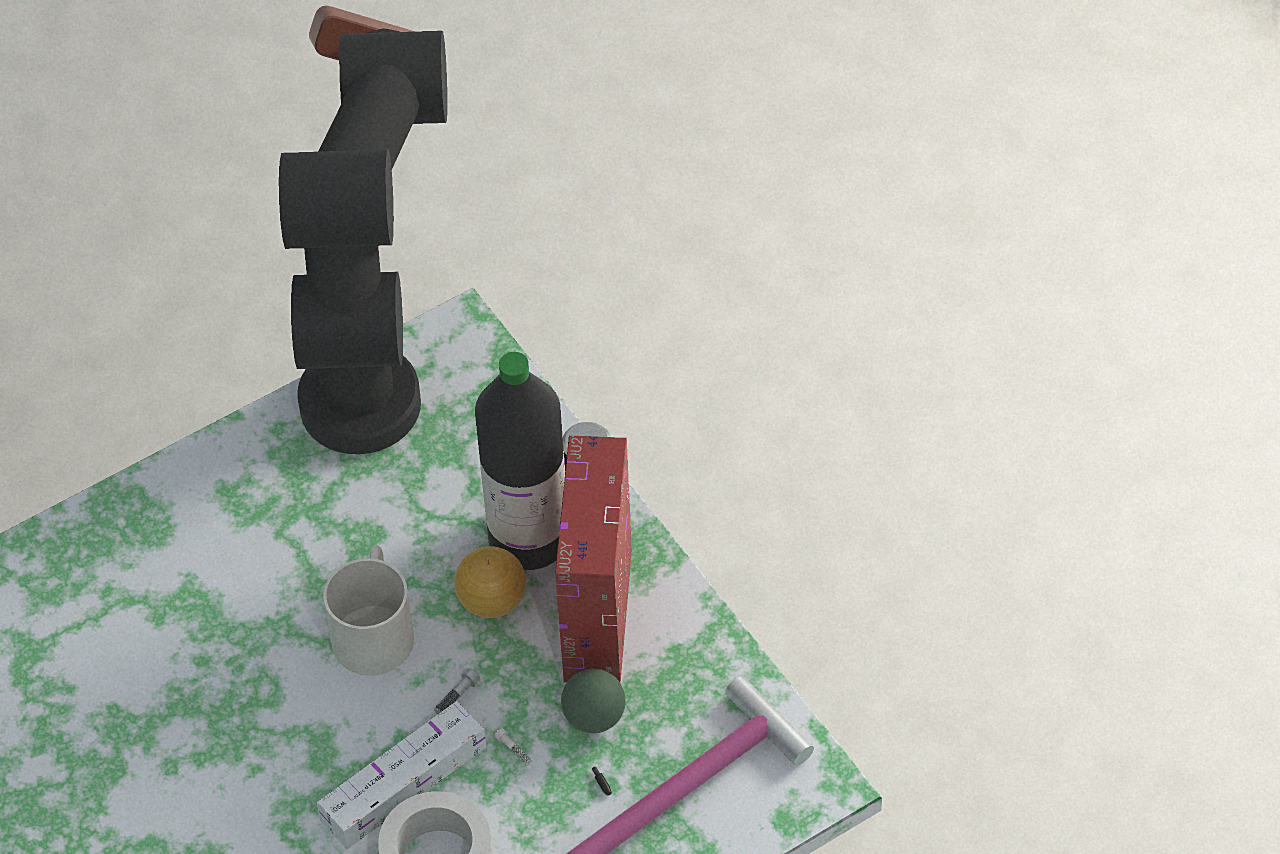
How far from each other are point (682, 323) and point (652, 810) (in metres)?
1.31

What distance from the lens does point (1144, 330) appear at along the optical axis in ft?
15.41

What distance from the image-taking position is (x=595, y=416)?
463.4 centimetres

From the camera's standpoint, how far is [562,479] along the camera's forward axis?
143.41 inches

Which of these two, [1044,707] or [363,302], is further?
[1044,707]

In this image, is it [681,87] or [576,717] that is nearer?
[576,717]

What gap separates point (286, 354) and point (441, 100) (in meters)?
0.99

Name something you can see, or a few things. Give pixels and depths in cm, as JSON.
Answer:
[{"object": "mug", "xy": [369, 615], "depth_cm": 369.5}, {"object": "ball", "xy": [593, 701], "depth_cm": 355.9}]

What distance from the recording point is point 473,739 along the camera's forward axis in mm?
3569

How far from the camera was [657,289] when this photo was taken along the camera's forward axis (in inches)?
187.26

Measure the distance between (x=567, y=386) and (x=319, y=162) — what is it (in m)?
1.10

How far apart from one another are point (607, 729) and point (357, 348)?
0.49 metres

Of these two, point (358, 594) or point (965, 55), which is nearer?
point (358, 594)

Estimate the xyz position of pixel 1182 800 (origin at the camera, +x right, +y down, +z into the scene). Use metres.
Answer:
(0.666, 0.459, 4.273)

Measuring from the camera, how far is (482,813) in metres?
3.50

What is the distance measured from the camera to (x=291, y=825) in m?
3.55

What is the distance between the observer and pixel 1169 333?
15.393ft

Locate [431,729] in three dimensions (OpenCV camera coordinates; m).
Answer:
(-0.214, 0.310, 3.571)
